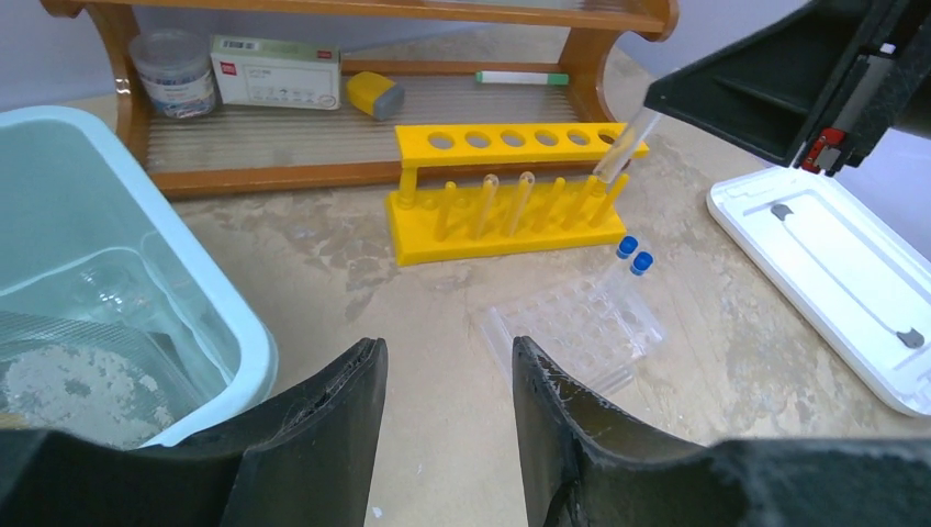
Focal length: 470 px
Q: To put the white box seen at (269, 71) dead centre, is aiming the camera a bit more to the right the correct fix?
A: No
Q: If you kept only the pixel columns with index below width / 2, would the white box seen at (269, 71) still be visible?
A: Yes
